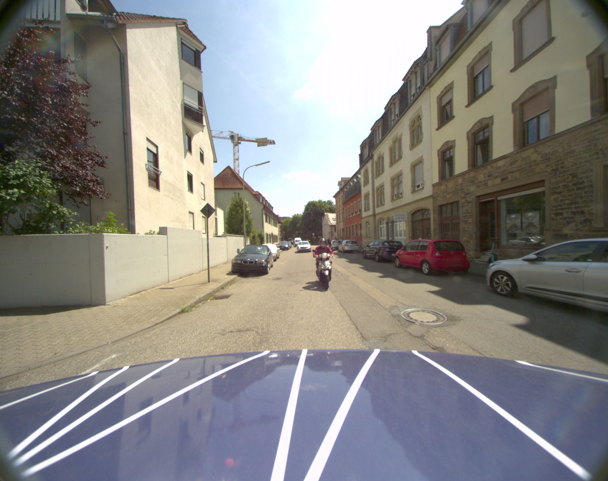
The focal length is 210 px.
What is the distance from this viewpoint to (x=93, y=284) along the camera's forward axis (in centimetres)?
498

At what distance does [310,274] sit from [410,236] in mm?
10933

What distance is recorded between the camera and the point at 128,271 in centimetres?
589

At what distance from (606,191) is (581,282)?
5.18 metres

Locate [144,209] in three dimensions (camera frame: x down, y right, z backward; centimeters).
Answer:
(-142, -695, -921)

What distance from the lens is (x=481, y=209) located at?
35.3ft

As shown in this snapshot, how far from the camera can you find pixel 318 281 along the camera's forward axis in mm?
7427

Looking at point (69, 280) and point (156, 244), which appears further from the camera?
point (156, 244)

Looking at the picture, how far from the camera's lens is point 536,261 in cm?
466

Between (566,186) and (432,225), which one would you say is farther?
(432,225)

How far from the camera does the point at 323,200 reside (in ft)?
239

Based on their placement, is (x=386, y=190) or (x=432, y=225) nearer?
(x=432, y=225)

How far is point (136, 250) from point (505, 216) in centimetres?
1667

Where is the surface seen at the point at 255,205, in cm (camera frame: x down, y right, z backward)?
(-572, -775, -3315)

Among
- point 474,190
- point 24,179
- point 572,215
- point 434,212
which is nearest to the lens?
point 24,179

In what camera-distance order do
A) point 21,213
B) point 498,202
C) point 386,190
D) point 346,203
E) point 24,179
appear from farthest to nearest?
point 346,203
point 386,190
point 498,202
point 21,213
point 24,179

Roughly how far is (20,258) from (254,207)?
29.0m

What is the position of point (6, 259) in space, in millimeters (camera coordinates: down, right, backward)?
(360, -6630, -4736)

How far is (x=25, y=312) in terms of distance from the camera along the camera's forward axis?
4789 millimetres

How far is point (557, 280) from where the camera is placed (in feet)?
13.6

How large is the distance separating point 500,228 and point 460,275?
11.4 feet

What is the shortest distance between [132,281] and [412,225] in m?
17.6

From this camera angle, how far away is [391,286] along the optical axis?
295 inches
